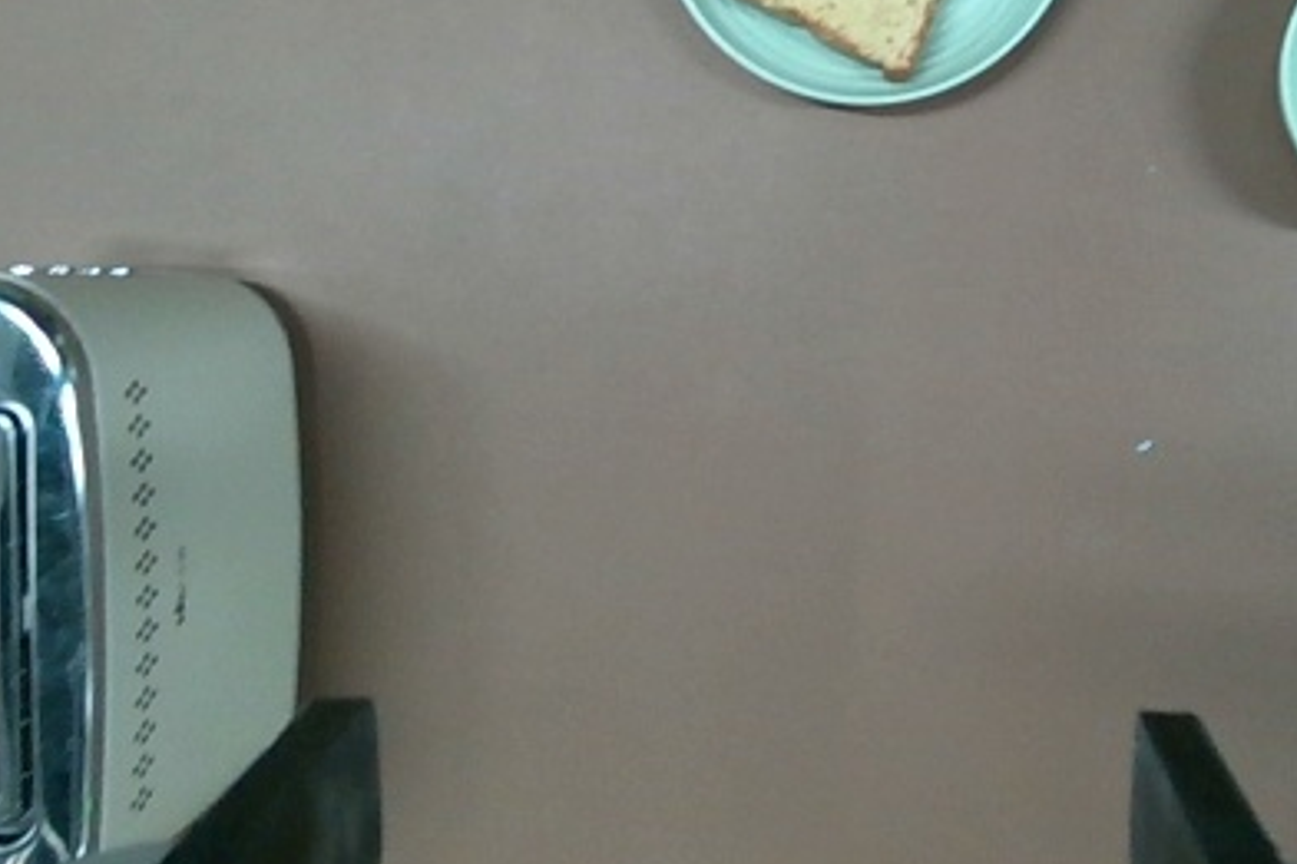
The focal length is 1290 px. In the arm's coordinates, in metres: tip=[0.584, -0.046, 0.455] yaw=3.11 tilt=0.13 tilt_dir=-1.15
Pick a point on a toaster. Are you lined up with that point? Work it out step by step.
Toaster: pixel (57, 438)
Going straight down, the gripper lands at: (873, 451)
Error right in the image ≈ -0.291 m
Error up in the image ≈ 0.023 m
Image right, in the arm's axes = (cos(yaw), sin(yaw)) = (cos(3.11), sin(3.11)) = (-1.000, 0.032)
Image up, in the arm's axes = (-sin(yaw), cos(yaw)) = (-0.032, -1.000)
Move = error right × image right + error up × image up = -0.291 × (-1.000, 0.032) + 0.023 × (-0.032, -1.000) = (0.290, -0.032) m
Target = tip + move = (0.584, -0.046) + (0.290, -0.032) = (0.874, -0.078) m
Length of the move = √(0.290² + (-0.032)²) = 0.292 m
Lined up (within 0.02 m)? 0.292 ≥ 0.02, so no
